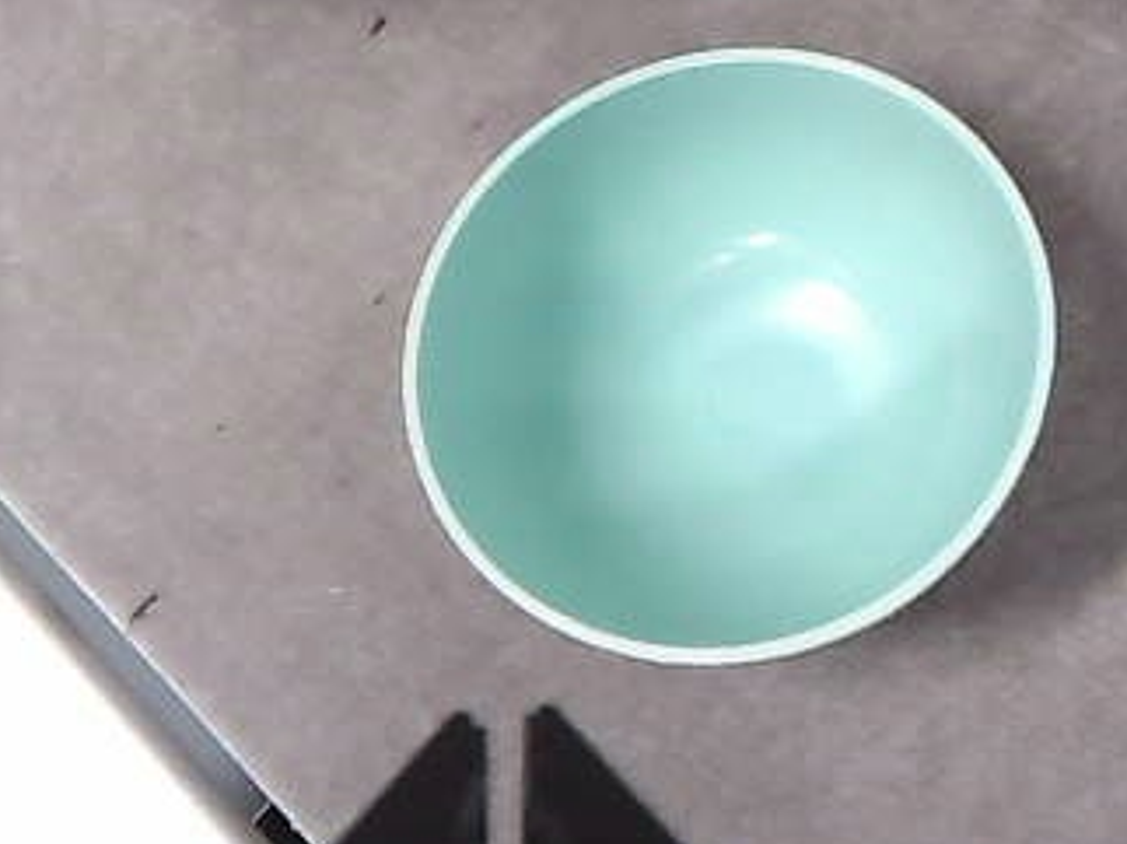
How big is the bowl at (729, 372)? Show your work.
True size ≈ 12.5 cm
Opposite edges: (497, 589), (960, 126)
Apparent size = sqrt((960 - 497)^2 + (589 - 126)^2) = 655 px
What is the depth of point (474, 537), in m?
0.308
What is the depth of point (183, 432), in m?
0.385
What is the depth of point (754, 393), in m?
0.342
